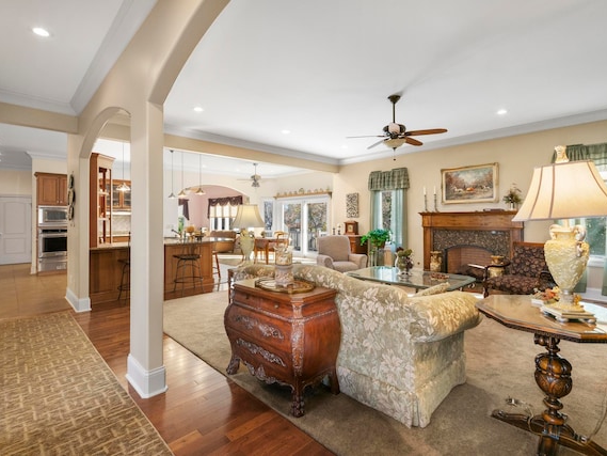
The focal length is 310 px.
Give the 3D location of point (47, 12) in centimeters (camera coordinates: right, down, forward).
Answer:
(-203, -171, 251)

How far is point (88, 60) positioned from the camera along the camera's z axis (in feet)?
10.5

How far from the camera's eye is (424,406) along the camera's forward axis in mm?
1923

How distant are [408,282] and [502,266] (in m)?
1.68

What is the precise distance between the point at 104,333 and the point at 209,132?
3859mm

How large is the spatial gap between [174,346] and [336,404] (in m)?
1.87

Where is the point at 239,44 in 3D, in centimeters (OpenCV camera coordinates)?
(-62, -178, 305)

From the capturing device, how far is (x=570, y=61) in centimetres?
338

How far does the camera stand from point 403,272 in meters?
4.31

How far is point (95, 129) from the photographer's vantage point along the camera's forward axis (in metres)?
3.78

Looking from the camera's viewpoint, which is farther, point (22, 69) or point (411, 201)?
point (411, 201)

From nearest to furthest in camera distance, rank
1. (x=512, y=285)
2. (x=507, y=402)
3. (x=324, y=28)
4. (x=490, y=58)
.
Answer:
(x=507, y=402), (x=324, y=28), (x=490, y=58), (x=512, y=285)

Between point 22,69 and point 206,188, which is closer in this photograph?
point 22,69

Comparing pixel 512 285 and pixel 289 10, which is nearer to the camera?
pixel 289 10

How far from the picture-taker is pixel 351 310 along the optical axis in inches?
85.4

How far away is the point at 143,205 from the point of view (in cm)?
235

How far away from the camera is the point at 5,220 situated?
28.9 ft

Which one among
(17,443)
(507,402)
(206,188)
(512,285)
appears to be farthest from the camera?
(206,188)

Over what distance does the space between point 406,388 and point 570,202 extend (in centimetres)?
135

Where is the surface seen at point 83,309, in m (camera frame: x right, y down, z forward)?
(-3.08, 1.14, 4.43)

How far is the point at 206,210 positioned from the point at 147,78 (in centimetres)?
1169

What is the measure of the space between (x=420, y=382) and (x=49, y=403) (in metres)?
2.53

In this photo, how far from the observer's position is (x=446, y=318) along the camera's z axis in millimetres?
1868
